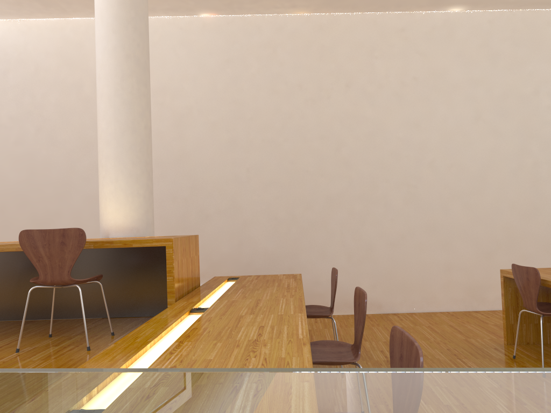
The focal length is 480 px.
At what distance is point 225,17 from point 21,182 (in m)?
3.05

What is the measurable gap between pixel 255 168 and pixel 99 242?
9.00ft

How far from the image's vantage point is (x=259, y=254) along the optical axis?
17.8ft

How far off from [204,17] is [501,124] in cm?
360

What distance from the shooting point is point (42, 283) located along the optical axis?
2753mm

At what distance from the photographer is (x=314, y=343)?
101 inches

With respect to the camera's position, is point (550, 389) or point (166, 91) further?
point (166, 91)

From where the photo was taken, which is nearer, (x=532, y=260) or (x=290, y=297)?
(x=290, y=297)

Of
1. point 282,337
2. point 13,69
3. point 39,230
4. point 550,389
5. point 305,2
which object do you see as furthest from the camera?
point 13,69

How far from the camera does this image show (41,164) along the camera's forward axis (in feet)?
18.2

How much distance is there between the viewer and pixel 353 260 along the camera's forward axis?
536cm

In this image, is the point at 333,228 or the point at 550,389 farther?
the point at 333,228

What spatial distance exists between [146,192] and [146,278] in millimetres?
701

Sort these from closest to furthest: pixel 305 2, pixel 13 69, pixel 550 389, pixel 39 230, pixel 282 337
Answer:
pixel 550 389 → pixel 282 337 → pixel 39 230 → pixel 305 2 → pixel 13 69

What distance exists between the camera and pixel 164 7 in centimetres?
533

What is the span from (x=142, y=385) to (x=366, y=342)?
345cm

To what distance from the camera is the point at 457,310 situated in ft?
17.4

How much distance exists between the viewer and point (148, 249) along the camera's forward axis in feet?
11.9

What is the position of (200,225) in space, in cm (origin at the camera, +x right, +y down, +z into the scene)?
(-86, 22, 545)

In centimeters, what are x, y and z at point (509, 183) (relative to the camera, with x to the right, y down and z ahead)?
(261, -26, 532)

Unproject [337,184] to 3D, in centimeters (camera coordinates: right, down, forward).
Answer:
(70, -25, 540)

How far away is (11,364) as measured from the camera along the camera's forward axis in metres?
2.45

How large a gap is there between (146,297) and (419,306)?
3119mm
